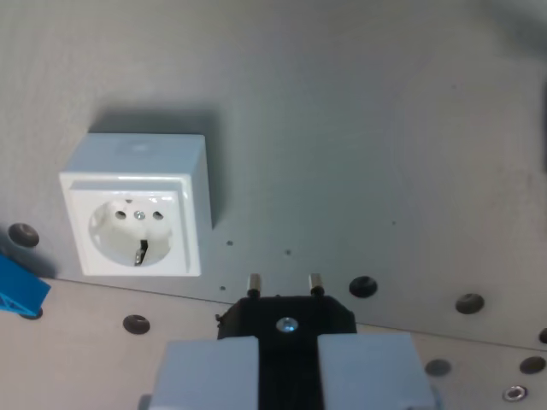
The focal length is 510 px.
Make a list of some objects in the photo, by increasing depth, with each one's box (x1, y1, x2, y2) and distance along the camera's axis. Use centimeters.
white power socket: [60, 134, 211, 276]; 25.6 cm
blue plastic part: [0, 255, 50, 316]; 30.9 cm
metal screw: [503, 385, 527, 402]; 37.6 cm

